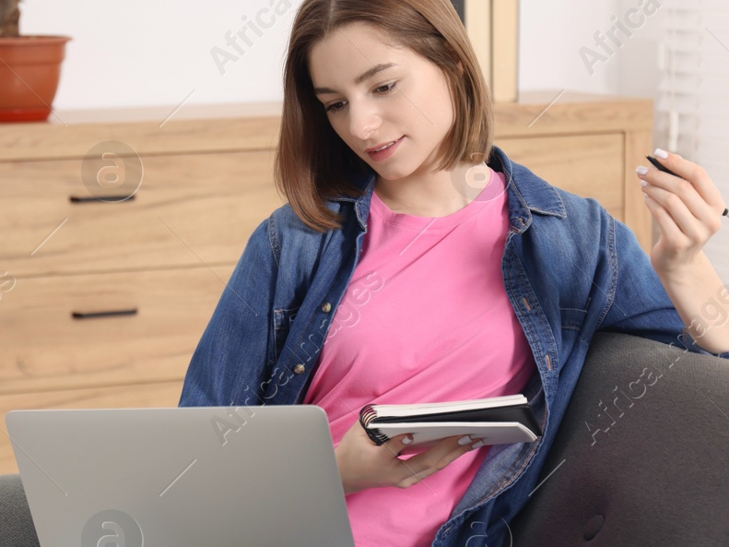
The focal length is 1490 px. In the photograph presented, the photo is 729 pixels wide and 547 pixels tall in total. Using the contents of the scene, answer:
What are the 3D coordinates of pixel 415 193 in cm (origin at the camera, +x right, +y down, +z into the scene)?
(6, -10, 188)

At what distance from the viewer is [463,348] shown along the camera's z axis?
1.76m

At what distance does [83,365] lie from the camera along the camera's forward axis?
329 centimetres

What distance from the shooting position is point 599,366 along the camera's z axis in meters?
1.77

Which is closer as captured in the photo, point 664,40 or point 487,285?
point 487,285

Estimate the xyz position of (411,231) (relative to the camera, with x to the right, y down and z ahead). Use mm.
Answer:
(57, -51, 1843)

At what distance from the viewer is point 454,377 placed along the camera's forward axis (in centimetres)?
175

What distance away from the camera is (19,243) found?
3.19m

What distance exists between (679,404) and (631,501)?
12cm

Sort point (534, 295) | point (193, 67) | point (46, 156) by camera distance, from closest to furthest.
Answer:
point (534, 295) → point (46, 156) → point (193, 67)

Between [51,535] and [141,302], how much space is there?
5.83 feet

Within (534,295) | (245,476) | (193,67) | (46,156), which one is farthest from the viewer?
(193,67)

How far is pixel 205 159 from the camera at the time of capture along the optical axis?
11.0 ft

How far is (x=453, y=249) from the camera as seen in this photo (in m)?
1.83

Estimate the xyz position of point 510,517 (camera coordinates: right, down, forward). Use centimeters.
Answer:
(17, 28, 173)

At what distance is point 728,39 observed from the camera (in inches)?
149

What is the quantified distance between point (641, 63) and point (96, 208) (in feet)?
5.49

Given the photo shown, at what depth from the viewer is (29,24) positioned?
359cm

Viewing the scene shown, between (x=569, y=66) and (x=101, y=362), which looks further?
(x=569, y=66)

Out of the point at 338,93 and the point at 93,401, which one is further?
the point at 93,401

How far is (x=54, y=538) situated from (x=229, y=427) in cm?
28

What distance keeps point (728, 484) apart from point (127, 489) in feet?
1.98

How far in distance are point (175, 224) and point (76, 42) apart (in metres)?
0.63
